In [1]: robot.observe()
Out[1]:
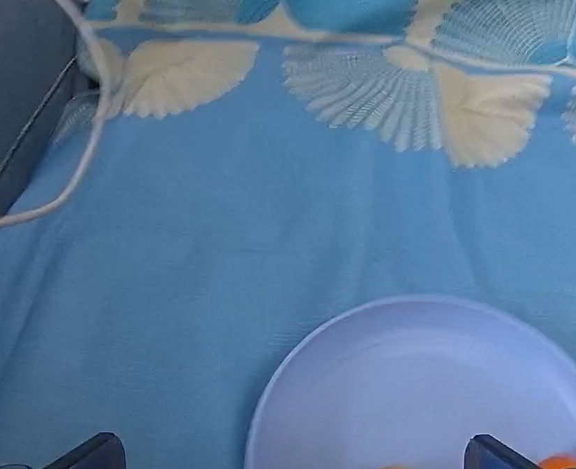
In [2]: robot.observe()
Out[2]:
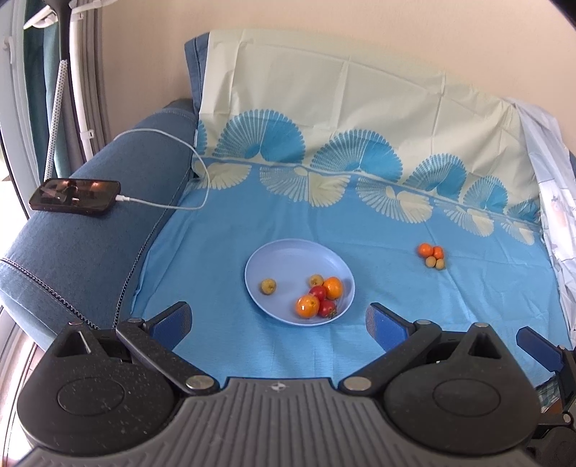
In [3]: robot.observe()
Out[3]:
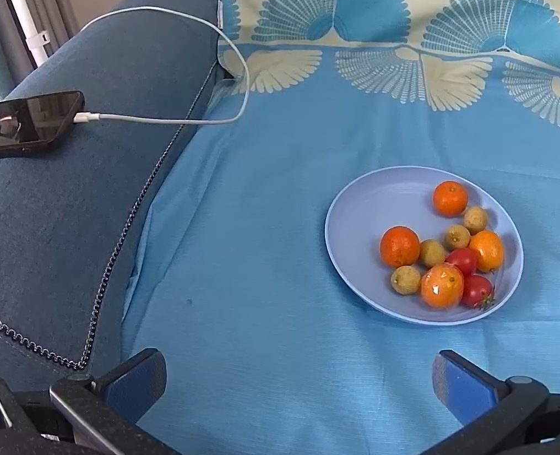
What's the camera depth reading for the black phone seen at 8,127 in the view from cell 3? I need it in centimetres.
29 cm.
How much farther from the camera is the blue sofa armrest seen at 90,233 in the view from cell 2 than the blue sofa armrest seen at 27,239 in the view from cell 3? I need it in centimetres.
4 cm.
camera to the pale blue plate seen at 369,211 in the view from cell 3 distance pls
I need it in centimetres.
41 cm.
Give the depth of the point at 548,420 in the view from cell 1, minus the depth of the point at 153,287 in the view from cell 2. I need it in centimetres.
-18 cm.
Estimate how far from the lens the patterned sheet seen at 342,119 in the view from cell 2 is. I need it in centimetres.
68 cm.
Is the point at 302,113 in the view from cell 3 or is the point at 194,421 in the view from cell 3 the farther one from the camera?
The point at 302,113 in the view from cell 3.
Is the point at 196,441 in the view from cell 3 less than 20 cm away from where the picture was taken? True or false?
False.
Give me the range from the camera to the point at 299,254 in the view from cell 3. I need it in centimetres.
38 cm.
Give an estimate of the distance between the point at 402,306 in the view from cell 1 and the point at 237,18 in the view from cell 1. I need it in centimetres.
34 cm.
